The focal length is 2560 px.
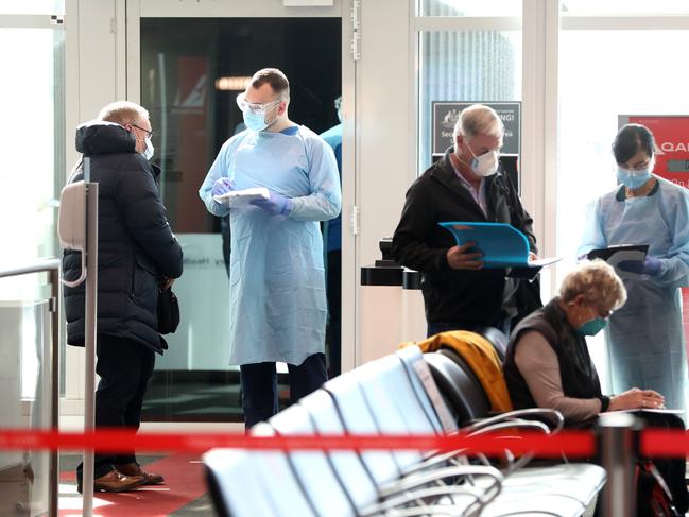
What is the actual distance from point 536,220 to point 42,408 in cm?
562

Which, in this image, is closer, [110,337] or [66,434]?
[66,434]

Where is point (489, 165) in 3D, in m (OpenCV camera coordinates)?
(0.55, -0.35, 9.67)

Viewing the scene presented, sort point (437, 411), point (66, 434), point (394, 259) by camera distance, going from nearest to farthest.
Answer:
point (66, 434) → point (437, 411) → point (394, 259)

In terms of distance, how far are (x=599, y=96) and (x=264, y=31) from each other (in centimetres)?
203

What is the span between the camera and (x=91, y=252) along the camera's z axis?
31.1ft

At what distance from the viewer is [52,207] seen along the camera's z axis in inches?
606

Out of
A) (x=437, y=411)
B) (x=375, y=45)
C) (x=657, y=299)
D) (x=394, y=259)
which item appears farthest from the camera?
(x=375, y=45)

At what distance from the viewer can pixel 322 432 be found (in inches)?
242

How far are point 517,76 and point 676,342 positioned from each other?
3.07m

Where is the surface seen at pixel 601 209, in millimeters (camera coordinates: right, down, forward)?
(1217, -231, 12113)

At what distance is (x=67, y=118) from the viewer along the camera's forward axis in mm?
15162

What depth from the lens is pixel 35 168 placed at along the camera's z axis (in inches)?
607

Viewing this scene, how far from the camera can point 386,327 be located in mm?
10946

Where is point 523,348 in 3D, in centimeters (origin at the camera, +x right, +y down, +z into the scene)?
(63, 32, 902)

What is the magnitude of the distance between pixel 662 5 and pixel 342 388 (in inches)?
326

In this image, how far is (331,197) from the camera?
12.4m

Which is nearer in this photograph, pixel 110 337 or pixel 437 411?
pixel 437 411

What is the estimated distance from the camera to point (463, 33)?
1487 centimetres

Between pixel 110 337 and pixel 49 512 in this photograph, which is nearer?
pixel 49 512

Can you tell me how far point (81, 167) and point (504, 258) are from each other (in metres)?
2.91

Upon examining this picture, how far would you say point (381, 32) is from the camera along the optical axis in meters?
14.8

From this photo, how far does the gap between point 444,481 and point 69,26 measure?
7.43 meters
